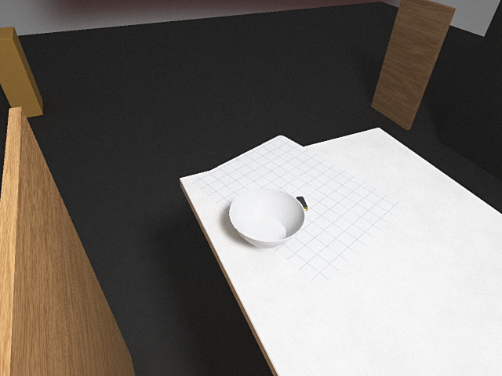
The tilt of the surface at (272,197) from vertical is 26°.
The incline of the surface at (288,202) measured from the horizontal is 65°.
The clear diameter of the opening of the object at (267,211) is 15.4 centimeters.
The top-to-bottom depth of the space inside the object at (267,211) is 5.9 centimeters.
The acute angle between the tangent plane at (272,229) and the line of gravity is 90°.
